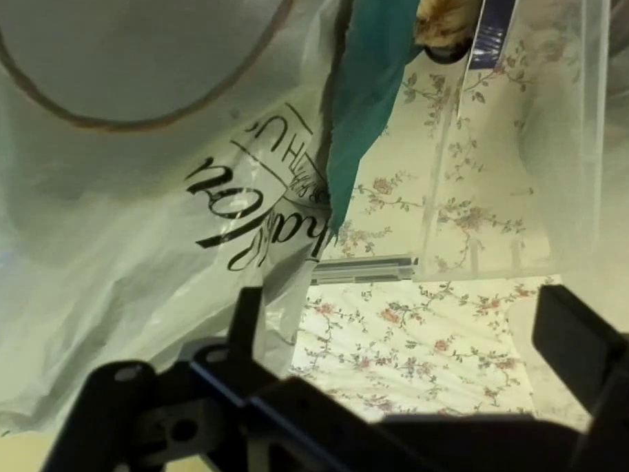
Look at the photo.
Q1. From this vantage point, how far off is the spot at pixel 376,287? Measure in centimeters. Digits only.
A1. 82

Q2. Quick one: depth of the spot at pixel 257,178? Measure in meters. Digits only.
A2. 0.23

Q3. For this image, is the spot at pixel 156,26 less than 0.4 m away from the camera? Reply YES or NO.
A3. YES

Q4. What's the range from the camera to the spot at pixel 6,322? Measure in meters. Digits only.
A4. 0.24

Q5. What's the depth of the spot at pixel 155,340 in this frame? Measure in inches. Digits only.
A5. 10

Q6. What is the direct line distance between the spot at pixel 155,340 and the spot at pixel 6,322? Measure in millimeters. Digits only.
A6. 70

